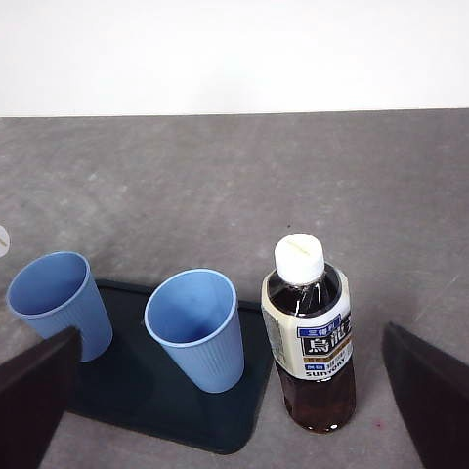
> Measuring horizontal pixel position from the image's left edge, is the dark bottle located at column 305, row 295 nearer to that edge than the blue cup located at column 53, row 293?
no
> In a re-render with exponential distance fog, which would show stronger contrast, the blue cup or the dark bottle located at column 305, row 295?
the dark bottle
> If a pointer landed on the dark bottle located at column 305, row 295 when it was meant for the blue cup, which direction would correct it, right or left?
left
> To focus on the blue cup instead of the dark bottle located at column 305, row 295, should a photographer set the lens nearer or farther?
farther
